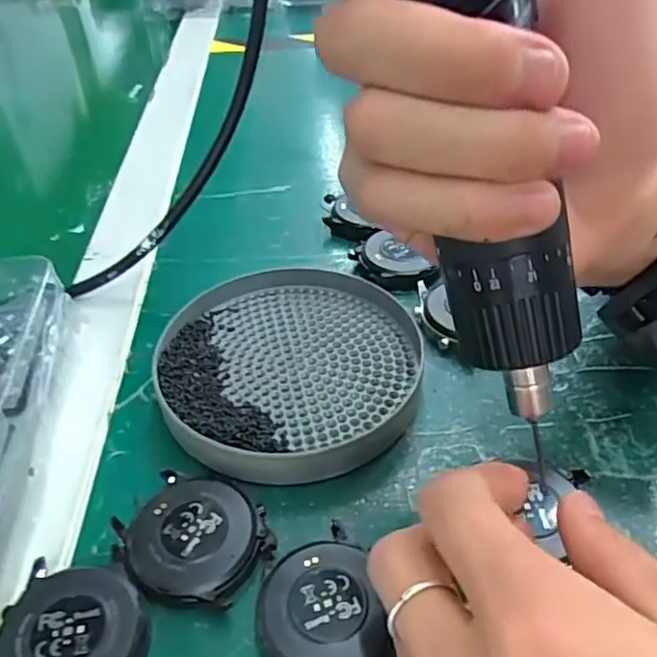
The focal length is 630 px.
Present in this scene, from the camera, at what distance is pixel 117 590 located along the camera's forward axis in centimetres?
20.3

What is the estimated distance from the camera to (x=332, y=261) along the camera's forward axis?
353 mm

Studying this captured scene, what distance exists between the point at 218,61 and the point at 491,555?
1.911ft

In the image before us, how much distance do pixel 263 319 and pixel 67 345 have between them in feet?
0.294

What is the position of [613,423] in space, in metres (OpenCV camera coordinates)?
(0.116, 0.039, 0.257)

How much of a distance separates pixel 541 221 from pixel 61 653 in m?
0.182

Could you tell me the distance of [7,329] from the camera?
287mm

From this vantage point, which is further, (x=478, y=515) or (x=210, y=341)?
(x=210, y=341)

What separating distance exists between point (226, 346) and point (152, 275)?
0.257 feet

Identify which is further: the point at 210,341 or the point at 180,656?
the point at 210,341

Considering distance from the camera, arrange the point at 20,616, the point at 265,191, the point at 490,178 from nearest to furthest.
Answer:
the point at 490,178 < the point at 20,616 < the point at 265,191

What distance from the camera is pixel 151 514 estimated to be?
223mm

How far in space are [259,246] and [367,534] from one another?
7.46 inches

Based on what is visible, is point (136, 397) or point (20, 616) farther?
point (136, 397)

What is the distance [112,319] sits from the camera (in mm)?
314

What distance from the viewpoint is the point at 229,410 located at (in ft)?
0.842

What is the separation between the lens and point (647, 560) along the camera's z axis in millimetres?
163

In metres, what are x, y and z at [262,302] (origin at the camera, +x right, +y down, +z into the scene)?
(-0.033, -0.013, 0.312)

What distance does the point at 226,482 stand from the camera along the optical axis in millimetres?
238

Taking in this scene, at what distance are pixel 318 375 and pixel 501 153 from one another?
0.505 ft

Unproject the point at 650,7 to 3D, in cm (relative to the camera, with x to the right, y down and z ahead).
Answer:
(8.0, -7.9, 15.6)

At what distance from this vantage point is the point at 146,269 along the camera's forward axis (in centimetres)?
34.0

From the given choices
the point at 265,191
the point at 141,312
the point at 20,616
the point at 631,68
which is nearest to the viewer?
the point at 631,68
